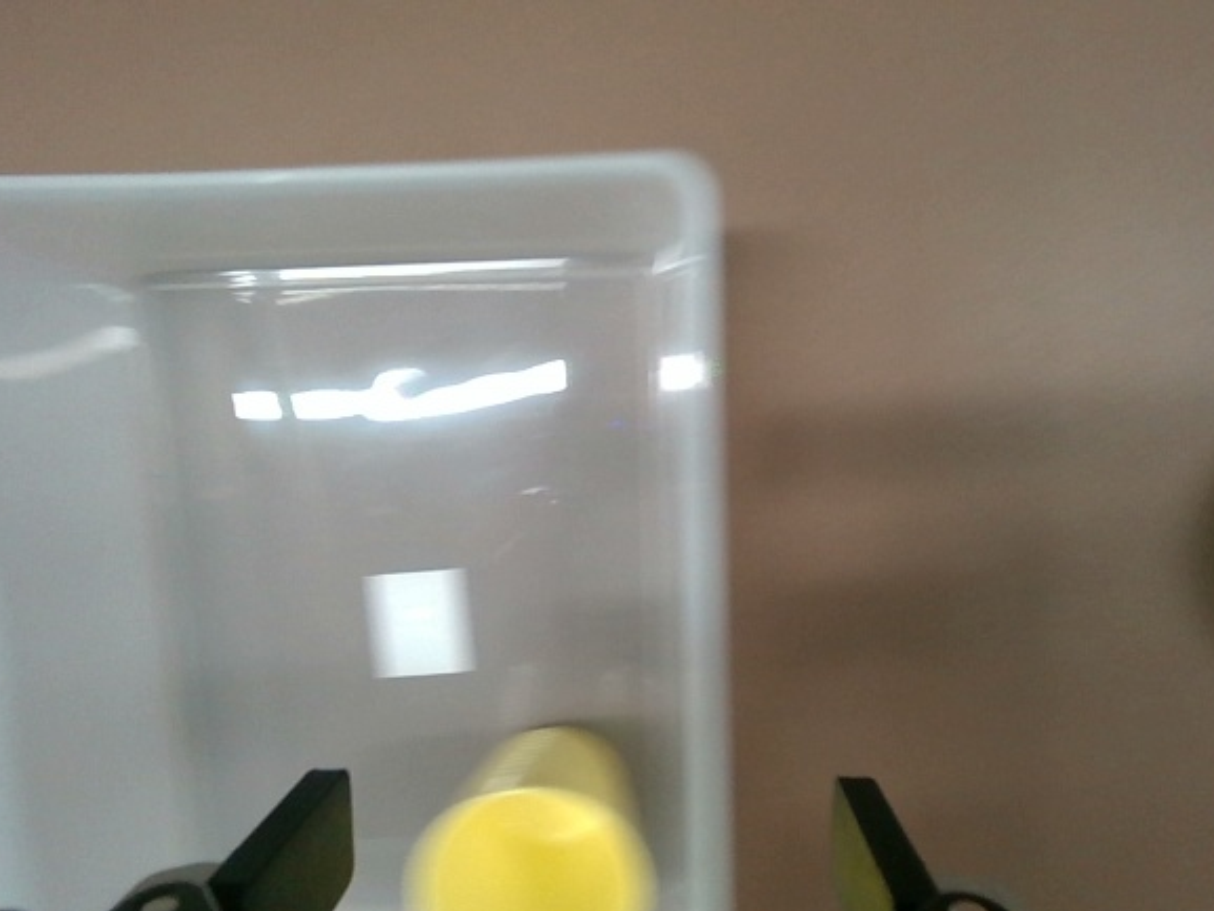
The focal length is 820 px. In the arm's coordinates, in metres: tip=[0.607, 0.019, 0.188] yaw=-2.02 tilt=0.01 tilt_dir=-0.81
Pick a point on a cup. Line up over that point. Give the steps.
Cup: at (529, 878)
Spot straight below the gripper: (622, 620)
Offset right in the image ≈ -0.039 m
Offset up in the image ≈ -0.099 m
Image right, in the arm's axes = (cos(yaw), sin(yaw)) = (cos(-2.02), sin(-2.02)) = (-0.434, -0.901)
Image up, in the arm's axes = (-sin(yaw), cos(yaw)) = (0.901, -0.434)
Move = offset right * image right + offset up * image up = -0.039 * (-0.434, -0.901) + (-0.099) * (0.901, -0.434) = (-0.072, 0.078) m
Goal = tip + move = (0.607, 0.019) + (-0.072, 0.078) = (0.535, 0.097) m
Distance to move = sqrt((-0.072)^2 + 0.078^2) = 0.106 m
Lined up to begin with (within 0.02 m)? 0.106 >= 0.02, so no
